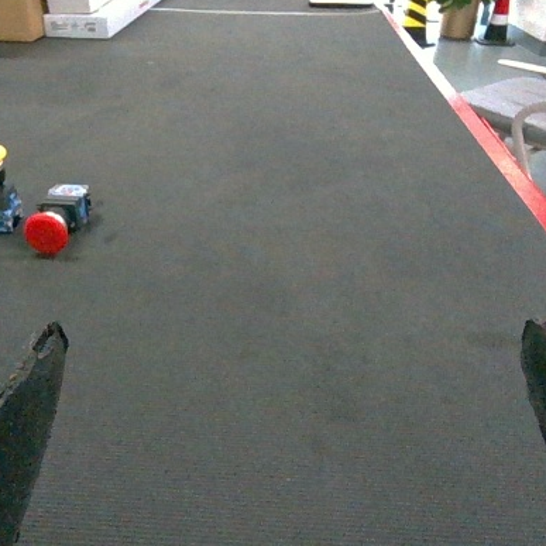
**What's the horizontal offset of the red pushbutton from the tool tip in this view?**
My estimate is 18.0cm left.

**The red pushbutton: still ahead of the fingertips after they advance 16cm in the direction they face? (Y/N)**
Y

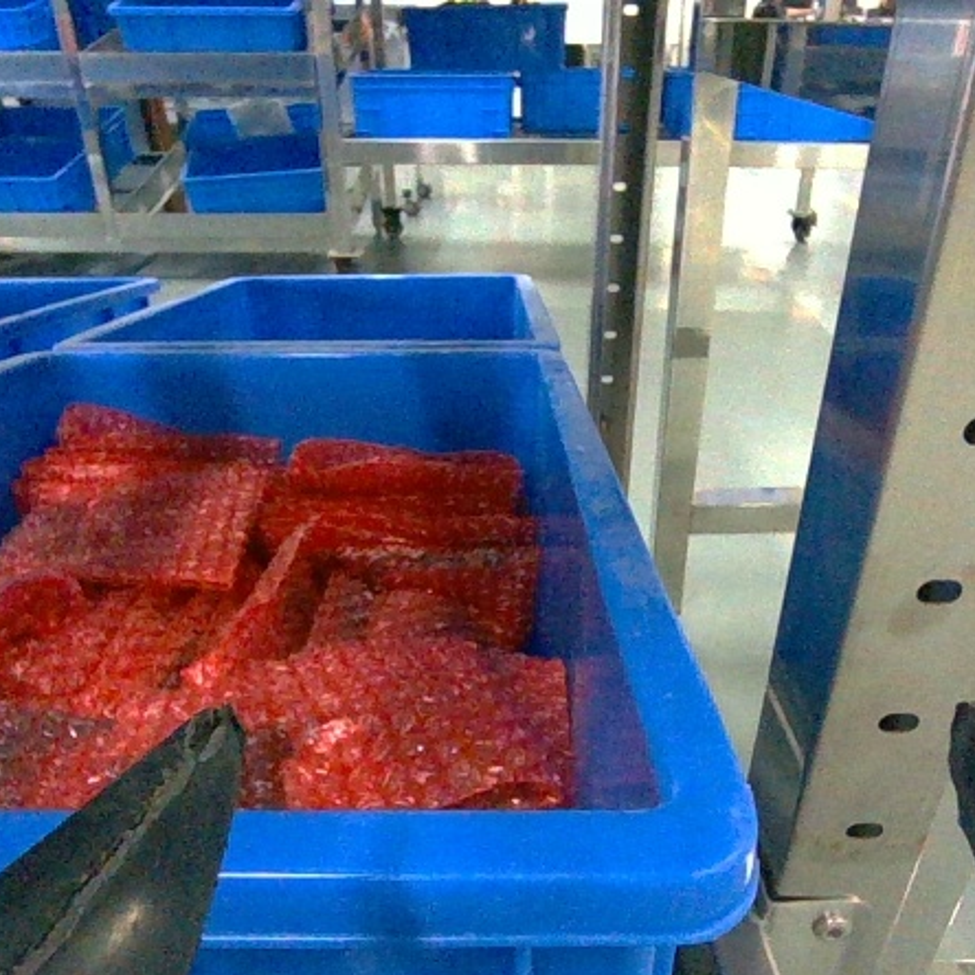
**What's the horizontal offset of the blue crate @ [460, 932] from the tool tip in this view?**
My estimate is 1.8cm left.

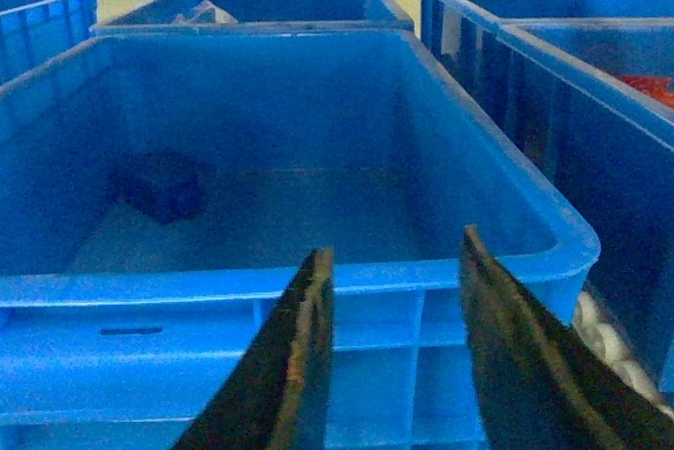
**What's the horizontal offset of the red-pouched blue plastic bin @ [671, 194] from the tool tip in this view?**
My estimate is 17.3cm right.

